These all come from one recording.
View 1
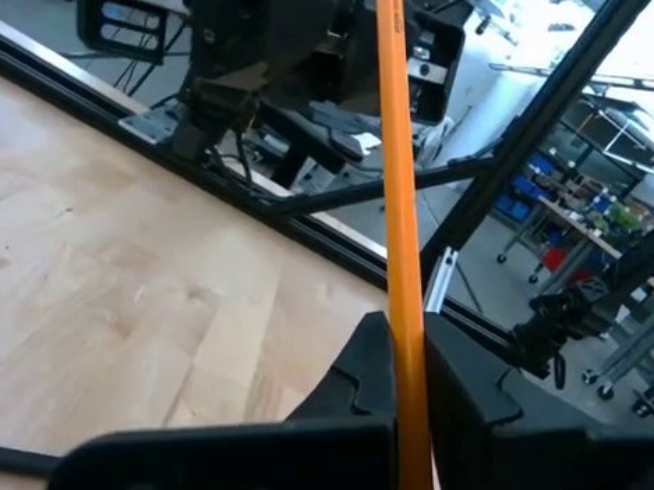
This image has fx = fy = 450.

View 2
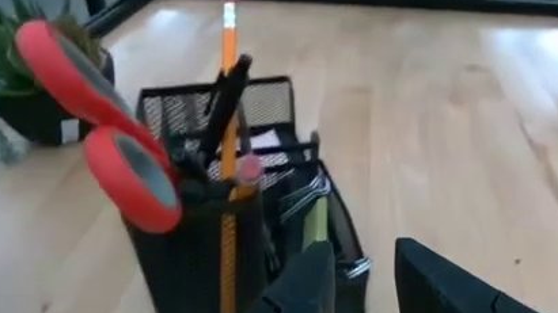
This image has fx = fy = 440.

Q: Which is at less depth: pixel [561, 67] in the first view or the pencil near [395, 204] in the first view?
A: Should be the pencil near [395, 204] in the first view.
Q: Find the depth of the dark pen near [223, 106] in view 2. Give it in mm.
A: 220 mm.
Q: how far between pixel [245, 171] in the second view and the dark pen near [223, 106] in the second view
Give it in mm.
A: About 91 mm.
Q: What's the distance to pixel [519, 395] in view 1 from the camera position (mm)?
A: The camera is 63 mm from pixel [519, 395] in view 1.
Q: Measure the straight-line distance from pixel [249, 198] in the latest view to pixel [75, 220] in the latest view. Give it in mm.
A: Estimated: 191 mm.
